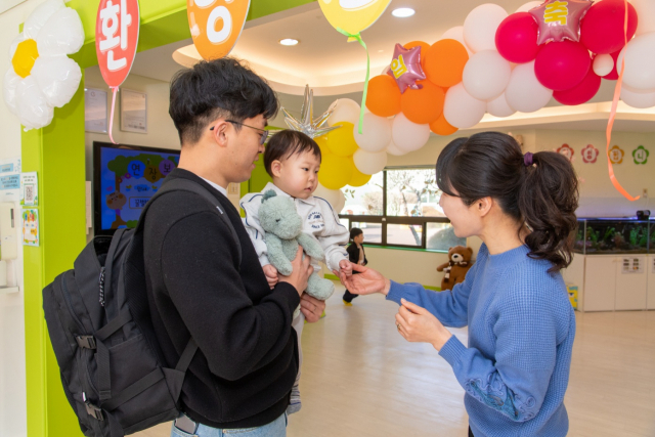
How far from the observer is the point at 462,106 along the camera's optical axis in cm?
291

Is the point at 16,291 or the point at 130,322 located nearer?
the point at 130,322

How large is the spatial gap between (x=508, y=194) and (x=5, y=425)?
10.7 ft

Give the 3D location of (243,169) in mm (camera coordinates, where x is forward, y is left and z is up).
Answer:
(1158, 222, 129)

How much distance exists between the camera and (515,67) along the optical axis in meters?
2.69

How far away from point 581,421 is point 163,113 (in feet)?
14.8

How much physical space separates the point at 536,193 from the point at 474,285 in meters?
0.39

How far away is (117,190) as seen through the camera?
153 inches

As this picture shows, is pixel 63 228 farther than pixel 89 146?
No

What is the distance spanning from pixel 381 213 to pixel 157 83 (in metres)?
4.94

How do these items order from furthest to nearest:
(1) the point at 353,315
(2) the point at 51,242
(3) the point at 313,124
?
1. (1) the point at 353,315
2. (3) the point at 313,124
3. (2) the point at 51,242

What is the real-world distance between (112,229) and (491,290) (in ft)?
11.8

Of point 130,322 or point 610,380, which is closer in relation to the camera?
point 130,322

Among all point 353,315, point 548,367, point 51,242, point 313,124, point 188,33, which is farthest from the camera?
point 353,315

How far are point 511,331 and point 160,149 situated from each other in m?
3.90

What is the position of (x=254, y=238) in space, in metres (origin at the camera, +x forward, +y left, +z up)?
(1.43, 0.24, -0.07)

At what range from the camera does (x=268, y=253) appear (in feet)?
4.53

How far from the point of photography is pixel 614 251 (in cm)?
631

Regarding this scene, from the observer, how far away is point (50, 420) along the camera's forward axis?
253 cm

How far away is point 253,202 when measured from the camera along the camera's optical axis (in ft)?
5.07

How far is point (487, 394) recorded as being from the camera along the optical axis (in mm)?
1064

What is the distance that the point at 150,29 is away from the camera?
2090 mm

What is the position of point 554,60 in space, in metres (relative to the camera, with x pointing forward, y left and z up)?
(2.34, -1.20, 0.84)
